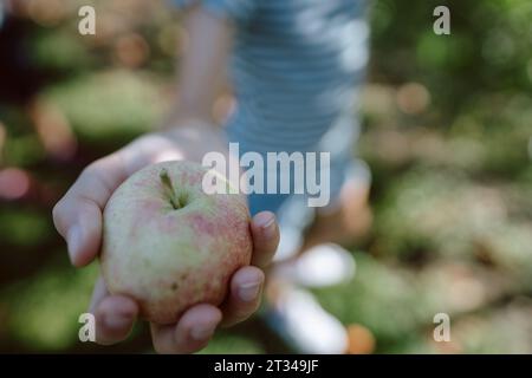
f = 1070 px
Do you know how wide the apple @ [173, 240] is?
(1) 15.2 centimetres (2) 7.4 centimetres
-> (2) 7.4 centimetres
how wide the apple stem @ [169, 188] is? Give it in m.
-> 0.003 metres
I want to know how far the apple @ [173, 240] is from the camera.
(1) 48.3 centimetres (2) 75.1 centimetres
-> (1) 48.3 centimetres
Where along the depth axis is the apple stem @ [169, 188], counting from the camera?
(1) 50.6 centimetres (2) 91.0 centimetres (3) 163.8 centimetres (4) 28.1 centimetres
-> (1) 50.6 centimetres
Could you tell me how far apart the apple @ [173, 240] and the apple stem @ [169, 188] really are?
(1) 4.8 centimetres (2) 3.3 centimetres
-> (2) 3.3 centimetres
